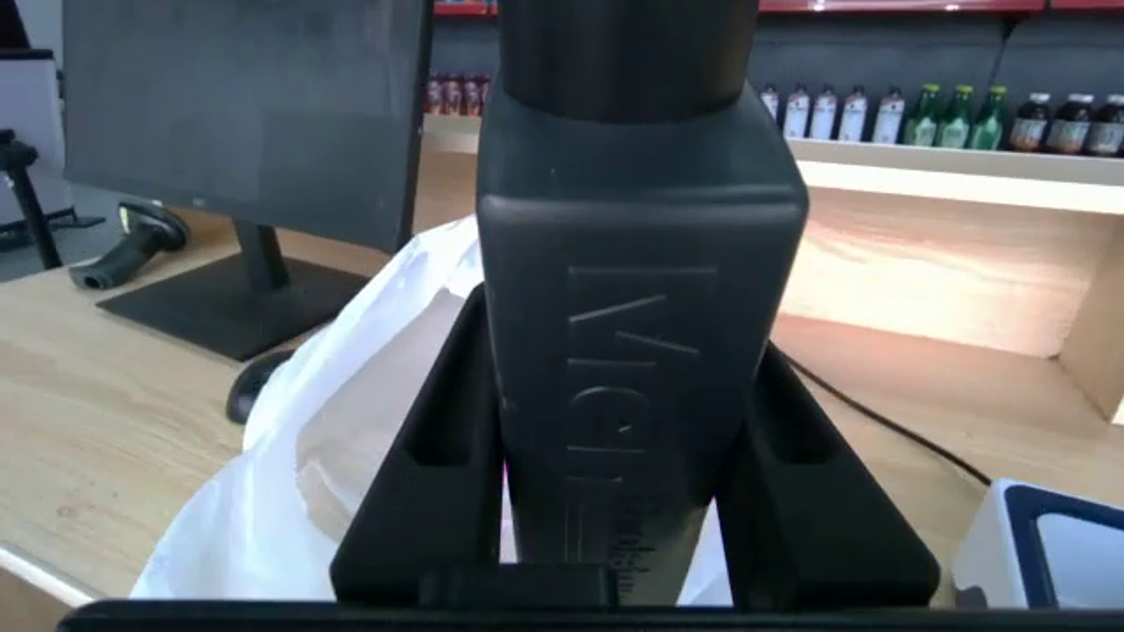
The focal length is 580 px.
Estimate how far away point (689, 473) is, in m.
0.09
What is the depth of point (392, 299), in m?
0.35
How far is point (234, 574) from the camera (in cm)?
23.9
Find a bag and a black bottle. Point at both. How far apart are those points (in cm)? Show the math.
Bag: at (248, 545), depth ≈ 25.5 cm
Black bottle: at (641, 216), depth ≈ 5.6 cm
Offset in the image plane ≈ 18.4 cm
Depth offset = 25.5 - 5.6 = 19.9 cm
Total distance = √(offset in the image plane² + depth offset²) = √(18.4² + 19.9²) = 27.1 cm
